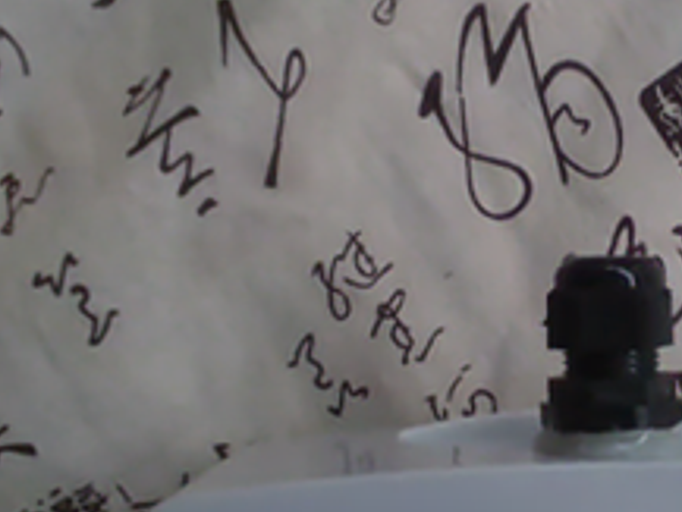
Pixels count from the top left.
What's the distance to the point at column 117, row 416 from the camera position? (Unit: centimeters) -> 34.8 cm.
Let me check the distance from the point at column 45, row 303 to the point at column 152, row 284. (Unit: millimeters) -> 24 mm.
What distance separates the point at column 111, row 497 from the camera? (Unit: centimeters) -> 34.9 cm.
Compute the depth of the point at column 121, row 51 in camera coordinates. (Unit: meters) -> 0.346 m.
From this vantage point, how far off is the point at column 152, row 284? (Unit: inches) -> 13.6 in.
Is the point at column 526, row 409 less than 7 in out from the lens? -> No.
